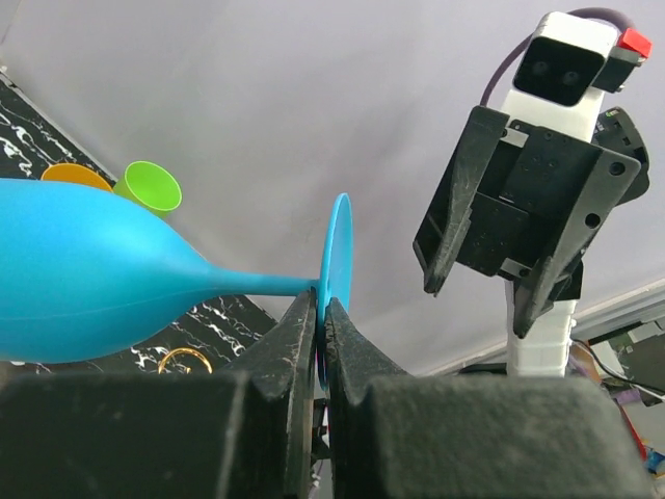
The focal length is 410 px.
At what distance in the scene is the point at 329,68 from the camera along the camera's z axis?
589 mm

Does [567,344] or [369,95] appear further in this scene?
[369,95]

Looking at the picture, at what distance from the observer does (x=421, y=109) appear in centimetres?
59.6

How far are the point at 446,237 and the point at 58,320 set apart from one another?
0.185 m

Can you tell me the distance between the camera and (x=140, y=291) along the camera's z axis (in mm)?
149

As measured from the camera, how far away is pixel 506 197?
26.8 centimetres

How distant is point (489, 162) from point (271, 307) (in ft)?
2.186

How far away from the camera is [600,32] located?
0.749ft

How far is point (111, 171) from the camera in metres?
0.743

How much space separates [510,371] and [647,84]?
1.369 feet

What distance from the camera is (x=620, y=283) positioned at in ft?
2.323

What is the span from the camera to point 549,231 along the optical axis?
264 mm

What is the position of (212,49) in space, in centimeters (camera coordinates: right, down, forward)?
(-17.1, -30.8, 61.3)

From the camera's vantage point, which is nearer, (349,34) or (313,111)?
(349,34)

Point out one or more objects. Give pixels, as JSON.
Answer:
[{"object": "blue wine glass", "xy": [84, 276]}]

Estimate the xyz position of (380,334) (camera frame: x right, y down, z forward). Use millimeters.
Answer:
(121, 178, 884)

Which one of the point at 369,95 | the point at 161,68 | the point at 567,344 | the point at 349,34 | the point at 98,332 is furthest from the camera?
the point at 161,68

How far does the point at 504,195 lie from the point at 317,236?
51.3cm
